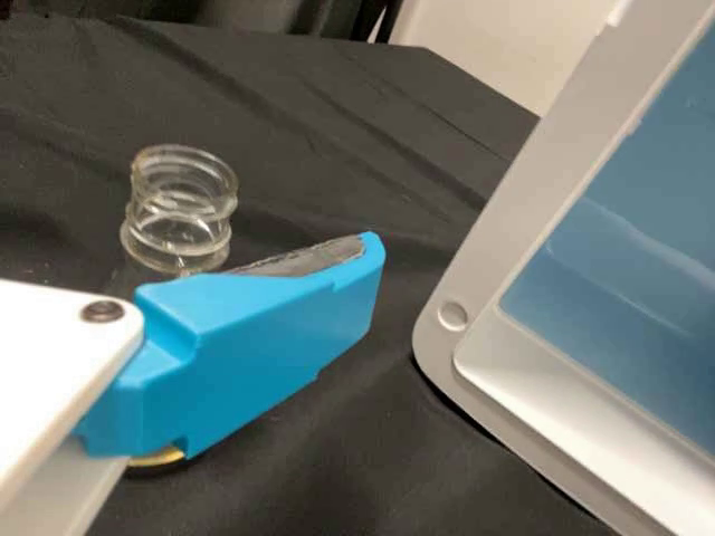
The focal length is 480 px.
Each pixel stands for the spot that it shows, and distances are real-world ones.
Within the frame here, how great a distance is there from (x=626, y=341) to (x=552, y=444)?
0.116 metres

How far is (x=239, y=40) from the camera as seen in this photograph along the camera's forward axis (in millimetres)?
618

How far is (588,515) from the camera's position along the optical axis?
25.8 cm

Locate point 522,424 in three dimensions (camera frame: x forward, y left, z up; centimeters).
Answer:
(26.4, -8.8, -8.5)

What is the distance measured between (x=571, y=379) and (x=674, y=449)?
0.064 m

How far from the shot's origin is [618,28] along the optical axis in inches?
7.12

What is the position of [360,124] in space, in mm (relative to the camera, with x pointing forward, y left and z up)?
(534, -2, 156)

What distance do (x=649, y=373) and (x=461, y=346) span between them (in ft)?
0.462

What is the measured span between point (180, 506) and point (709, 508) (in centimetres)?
26.3

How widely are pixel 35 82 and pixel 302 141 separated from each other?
217 mm

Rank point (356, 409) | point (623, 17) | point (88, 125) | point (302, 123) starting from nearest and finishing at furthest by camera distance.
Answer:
point (623, 17), point (356, 409), point (88, 125), point (302, 123)

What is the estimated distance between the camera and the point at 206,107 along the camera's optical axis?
1.491 ft

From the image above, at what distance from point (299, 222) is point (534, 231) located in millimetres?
184

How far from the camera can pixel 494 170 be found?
0.550 meters

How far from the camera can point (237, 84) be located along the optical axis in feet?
1.651

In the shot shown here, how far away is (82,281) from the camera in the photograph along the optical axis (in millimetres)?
258

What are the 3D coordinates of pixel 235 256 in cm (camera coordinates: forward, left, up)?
(31.3, 7.9, 0.7)

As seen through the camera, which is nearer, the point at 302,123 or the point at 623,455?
the point at 623,455

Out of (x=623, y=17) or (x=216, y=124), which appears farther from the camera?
(x=216, y=124)

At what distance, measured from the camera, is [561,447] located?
257 mm

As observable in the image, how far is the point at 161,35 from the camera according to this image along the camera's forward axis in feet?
1.748

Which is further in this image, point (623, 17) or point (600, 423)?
point (600, 423)

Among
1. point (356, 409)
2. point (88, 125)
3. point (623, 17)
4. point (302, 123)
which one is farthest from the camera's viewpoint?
point (302, 123)
